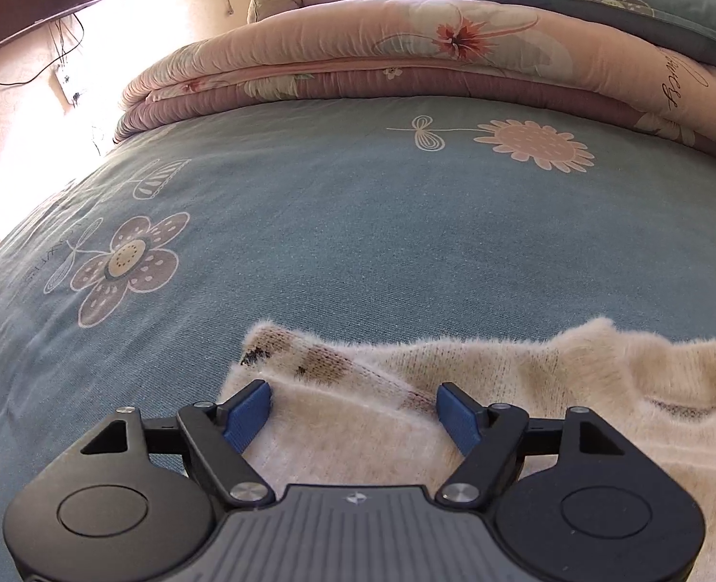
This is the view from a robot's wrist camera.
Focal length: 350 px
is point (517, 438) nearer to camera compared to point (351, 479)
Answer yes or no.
Yes
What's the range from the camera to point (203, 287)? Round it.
Seen from the camera, point (203, 287) lies at a depth of 26 cm.
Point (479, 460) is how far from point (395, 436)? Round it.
The straight-line distance between point (395, 436) and point (479, 460) is 7 cm.
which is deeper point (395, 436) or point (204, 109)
Of point (395, 436) and point (204, 109), the more remote from the camera is point (204, 109).
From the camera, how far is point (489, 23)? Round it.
Judging by eye, point (489, 23) is 39 cm from the camera.
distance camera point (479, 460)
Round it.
Point (479, 460) appears at a camera distance of 7 cm.
